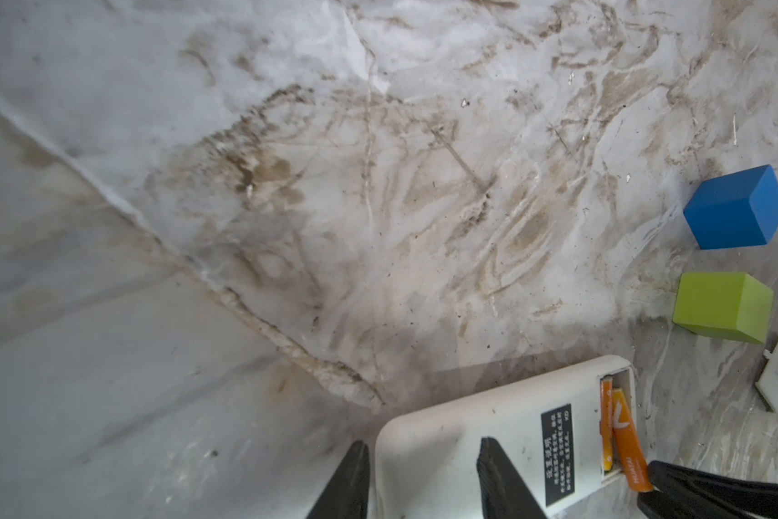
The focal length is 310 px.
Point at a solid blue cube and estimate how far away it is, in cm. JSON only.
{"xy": [734, 210], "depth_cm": 16.7}
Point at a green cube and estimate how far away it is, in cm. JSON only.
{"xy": [722, 301], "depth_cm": 16.5}
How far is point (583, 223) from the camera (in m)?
0.158
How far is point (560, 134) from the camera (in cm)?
15.2
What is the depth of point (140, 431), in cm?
9.4
